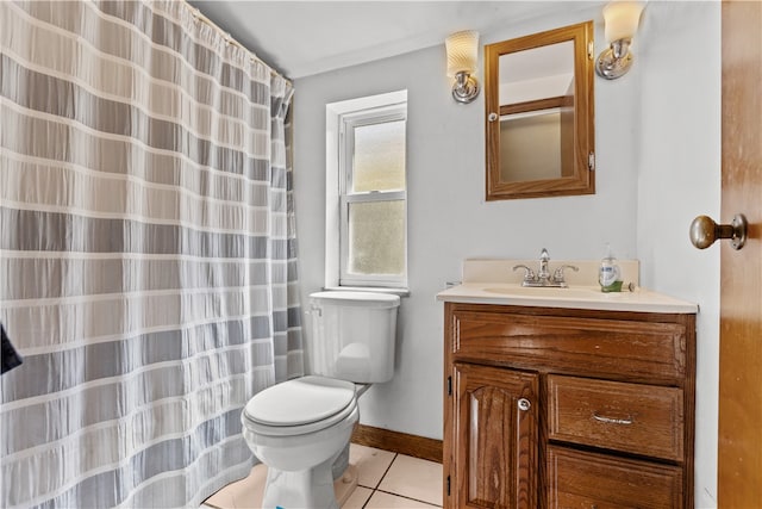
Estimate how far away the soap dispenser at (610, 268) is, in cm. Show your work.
Edges: (607, 245), (615, 292)
True size ≈ 17.3 cm
Size in the image = √((615 - 607)² + (292 - 245)²) = 48 px
Focal length ≈ 340 px
Distance = focal length · true size / size in the image = 340 · 17.3 / 48 = 122.5 cm
